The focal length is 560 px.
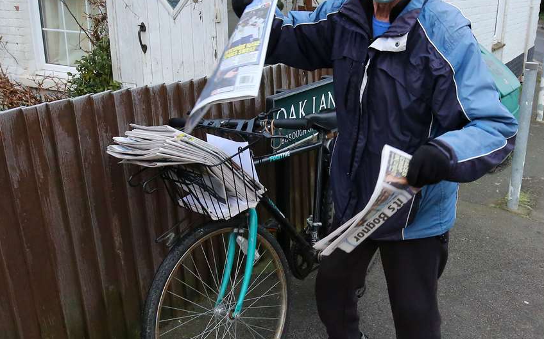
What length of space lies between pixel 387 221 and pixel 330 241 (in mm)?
242

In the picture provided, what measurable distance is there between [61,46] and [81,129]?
4851 millimetres

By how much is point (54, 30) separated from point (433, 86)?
5.86 m

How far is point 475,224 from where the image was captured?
438 cm

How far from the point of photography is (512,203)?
4658 millimetres

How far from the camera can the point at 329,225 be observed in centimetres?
293

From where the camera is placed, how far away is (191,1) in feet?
15.3

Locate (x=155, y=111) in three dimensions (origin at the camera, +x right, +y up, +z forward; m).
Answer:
(-0.54, 0.28, 2.78)

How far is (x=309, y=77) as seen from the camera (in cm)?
396

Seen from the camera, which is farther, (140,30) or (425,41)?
(140,30)

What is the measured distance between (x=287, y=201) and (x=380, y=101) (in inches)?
42.4

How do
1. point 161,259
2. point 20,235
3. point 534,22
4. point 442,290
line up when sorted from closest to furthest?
point 20,235
point 161,259
point 442,290
point 534,22

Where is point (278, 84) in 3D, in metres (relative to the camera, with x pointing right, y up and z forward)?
(0.05, 0.54, 3.58)

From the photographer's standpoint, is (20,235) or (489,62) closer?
(20,235)

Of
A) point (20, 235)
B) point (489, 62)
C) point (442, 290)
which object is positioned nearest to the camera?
point (20, 235)

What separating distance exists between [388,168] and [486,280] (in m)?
2.23

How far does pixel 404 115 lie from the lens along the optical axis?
2090 millimetres

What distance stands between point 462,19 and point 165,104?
58.1 inches

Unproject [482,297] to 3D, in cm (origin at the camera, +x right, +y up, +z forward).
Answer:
(133, -80, 345)

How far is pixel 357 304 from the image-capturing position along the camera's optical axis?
3.14 m

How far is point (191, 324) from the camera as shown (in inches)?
123

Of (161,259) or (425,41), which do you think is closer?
(425,41)

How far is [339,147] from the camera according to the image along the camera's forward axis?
7.74 feet
